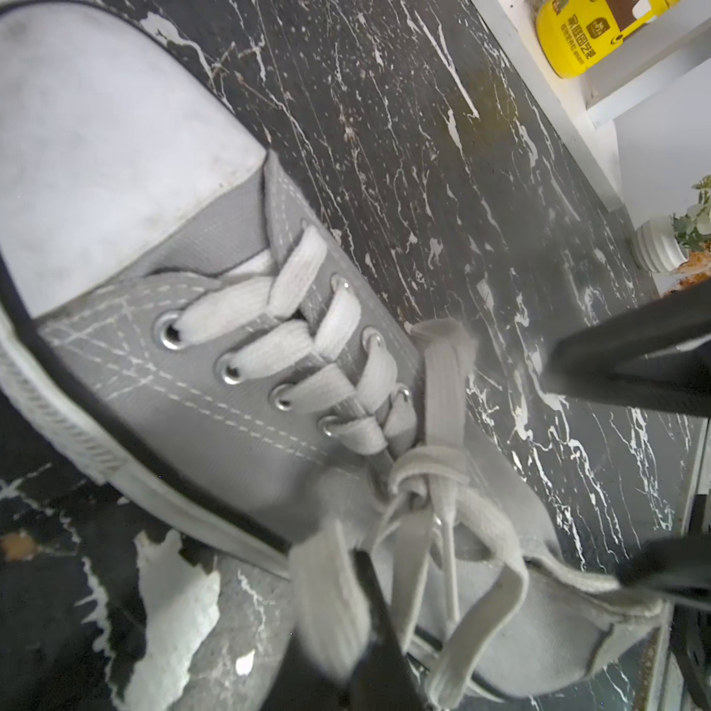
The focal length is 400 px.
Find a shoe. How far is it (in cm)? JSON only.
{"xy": [182, 332], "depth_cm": 8.9}
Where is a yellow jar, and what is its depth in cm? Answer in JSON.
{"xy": [581, 28], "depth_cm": 35.7}
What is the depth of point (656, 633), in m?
0.287
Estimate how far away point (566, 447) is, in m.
0.263
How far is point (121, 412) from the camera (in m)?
0.087
